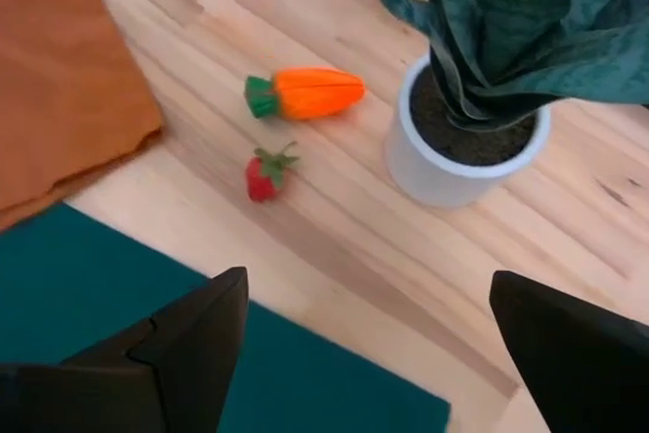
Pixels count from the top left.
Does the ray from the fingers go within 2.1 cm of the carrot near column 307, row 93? No
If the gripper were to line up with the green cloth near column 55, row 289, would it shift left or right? From what I can see, left.
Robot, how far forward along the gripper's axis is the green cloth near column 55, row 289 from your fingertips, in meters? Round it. Still 0.16 m.
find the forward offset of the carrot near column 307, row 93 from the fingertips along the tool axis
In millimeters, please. The carrot near column 307, row 93: 213 mm.
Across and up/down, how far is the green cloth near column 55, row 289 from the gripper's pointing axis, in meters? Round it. It's 0.22 m left and 0.10 m down in the gripper's frame.
